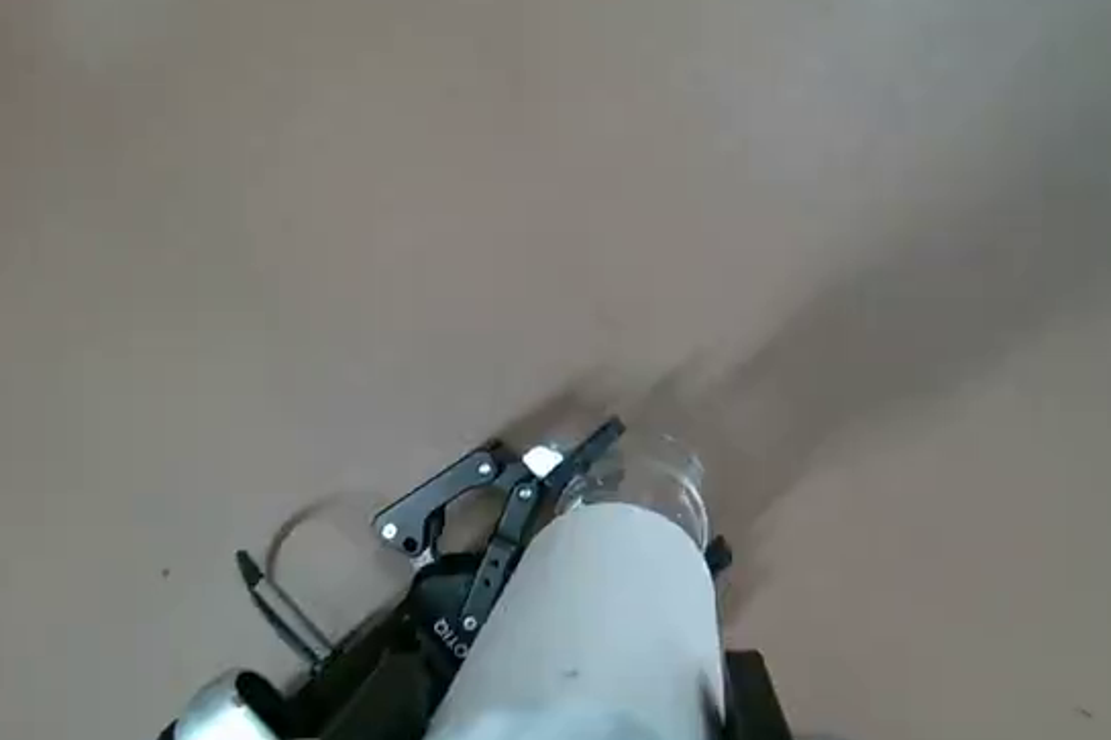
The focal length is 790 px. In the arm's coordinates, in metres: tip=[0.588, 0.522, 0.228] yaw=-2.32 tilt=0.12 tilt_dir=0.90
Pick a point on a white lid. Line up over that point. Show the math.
White lid: at (577, 700)
Spot straight below the gripper: (577, 675)
Error right in the picture ≈ 0.007 m
Error up in the picture ≈ 0.015 m (as if seen from straight overhead; perspective puts the point's pixel below the landing spot)
Picture right, in the arm's axes = (cos(yaw), sin(yaw)) = (cos(-2.32), sin(-2.32)) = (-0.681, -0.732)
Picture up, in the arm's axes = (-sin(yaw), cos(yaw)) = (0.732, -0.681)
Move = error right × picture right + error up × picture up = 0.007 × (-0.681, -0.732) + 0.015 × (0.732, -0.681) = (0.006, -0.015) m
Goal = tip + move = (0.588, 0.522) + (0.006, -0.015) = (0.594, 0.507) m
Distance to move = √(0.006² + (-0.015)²) = 0.016 m
Lined up to begin with (within 0.02 m)? 0.016 < 0.02, so yes
